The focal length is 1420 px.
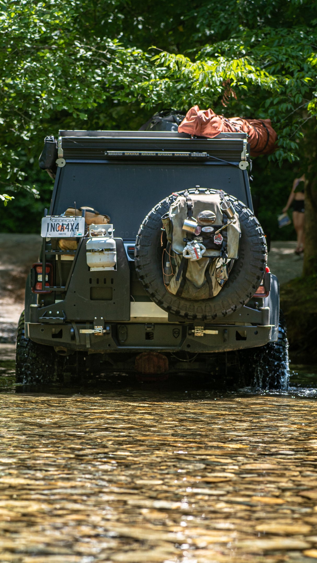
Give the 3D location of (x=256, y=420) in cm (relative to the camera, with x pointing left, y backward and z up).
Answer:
(-68, -984, -96)

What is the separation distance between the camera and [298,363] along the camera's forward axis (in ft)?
61.9

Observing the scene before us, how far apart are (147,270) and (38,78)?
275 inches

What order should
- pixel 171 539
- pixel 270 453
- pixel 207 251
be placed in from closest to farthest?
pixel 171 539, pixel 270 453, pixel 207 251

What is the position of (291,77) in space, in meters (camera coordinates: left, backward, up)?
(-1.69, -18.00, 2.59)

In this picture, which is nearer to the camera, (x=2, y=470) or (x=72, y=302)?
(x=2, y=470)

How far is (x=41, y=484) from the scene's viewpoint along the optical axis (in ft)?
21.3

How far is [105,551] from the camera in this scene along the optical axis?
195 inches

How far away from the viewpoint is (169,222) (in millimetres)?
11102

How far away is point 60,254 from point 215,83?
5963mm

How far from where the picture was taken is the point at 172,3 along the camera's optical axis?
23859 mm

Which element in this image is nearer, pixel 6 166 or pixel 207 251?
pixel 207 251

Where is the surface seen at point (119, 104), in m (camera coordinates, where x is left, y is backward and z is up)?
(0.65, -23.36, 2.91)

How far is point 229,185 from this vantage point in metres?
13.1

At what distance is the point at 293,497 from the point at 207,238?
4885mm

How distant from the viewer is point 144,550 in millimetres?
4973

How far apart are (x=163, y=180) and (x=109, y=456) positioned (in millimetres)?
5844

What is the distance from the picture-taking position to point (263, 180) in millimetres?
45250

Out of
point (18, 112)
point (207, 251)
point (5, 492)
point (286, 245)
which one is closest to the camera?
point (5, 492)

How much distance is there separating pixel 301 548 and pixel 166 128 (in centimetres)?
1084

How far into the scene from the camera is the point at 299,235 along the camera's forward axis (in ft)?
112

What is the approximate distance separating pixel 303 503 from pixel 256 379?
7253 millimetres
